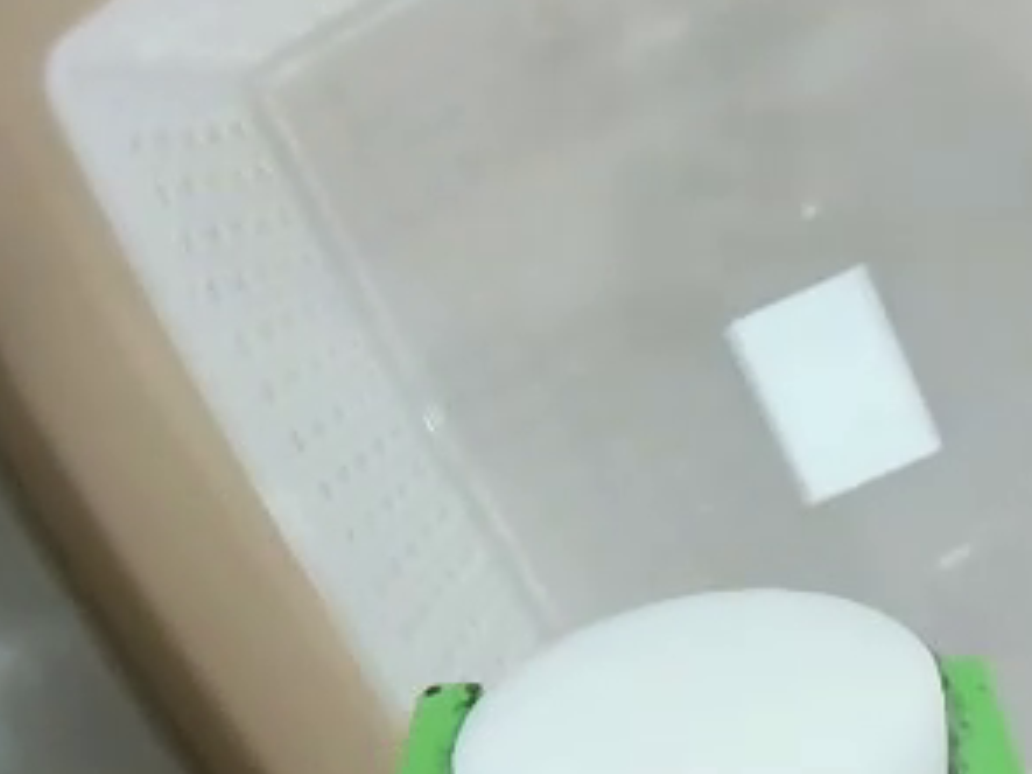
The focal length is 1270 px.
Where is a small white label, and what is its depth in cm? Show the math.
Location: (816, 351)
Edges: (793, 294), (874, 476)
Span in pixels = √((874 − 793)² + (476 − 294)²) = 199 px
True span ≈ 5.0 cm
Distance = focal length × true span / span in pixels = 1270 × 5.0 / 199 = 31.9 cm
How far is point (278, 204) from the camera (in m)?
0.292
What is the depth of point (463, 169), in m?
0.297
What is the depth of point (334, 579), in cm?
25.3
